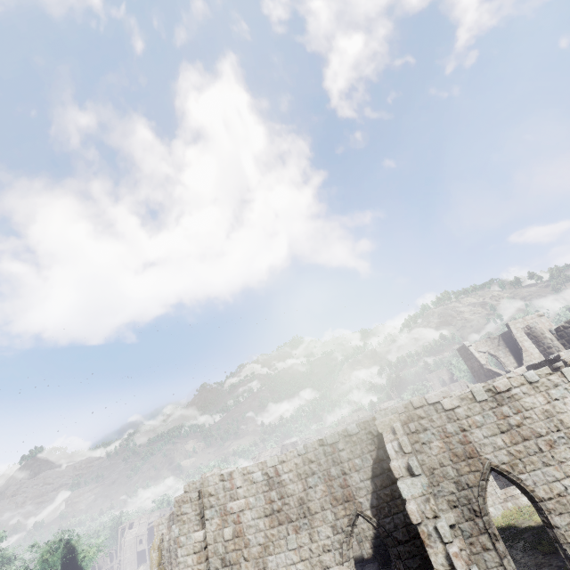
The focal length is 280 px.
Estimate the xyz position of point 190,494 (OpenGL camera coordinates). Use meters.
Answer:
(-4.33, -9.57, -13.01)

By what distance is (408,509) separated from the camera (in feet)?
22.3

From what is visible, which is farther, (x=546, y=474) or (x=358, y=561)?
(x=358, y=561)

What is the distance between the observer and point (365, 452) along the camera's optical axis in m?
11.8

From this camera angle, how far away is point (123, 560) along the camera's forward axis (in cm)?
6312

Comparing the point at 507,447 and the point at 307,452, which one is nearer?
the point at 507,447

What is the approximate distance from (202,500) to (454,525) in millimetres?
10282

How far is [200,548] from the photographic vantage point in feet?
39.6

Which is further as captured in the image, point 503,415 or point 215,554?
point 215,554

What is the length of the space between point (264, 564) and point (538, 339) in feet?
73.1

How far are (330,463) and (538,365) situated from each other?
1437cm

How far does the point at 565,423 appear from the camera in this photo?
33.2 feet

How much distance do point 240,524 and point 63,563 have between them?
28627mm

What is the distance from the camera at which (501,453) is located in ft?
34.0

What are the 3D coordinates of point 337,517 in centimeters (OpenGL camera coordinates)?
(210, -922, -1128)

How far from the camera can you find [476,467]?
10.5 metres

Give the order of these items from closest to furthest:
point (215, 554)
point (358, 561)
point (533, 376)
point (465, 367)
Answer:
point (533, 376), point (215, 554), point (358, 561), point (465, 367)

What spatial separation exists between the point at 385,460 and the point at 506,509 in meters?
11.8

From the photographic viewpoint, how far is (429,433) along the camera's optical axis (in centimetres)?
1135

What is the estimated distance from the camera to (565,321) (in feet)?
62.7

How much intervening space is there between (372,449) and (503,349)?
28.5 metres

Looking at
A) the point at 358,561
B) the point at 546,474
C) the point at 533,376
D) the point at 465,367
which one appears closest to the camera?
the point at 546,474

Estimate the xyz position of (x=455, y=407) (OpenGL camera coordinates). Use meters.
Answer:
(6.83, -4.90, -11.41)
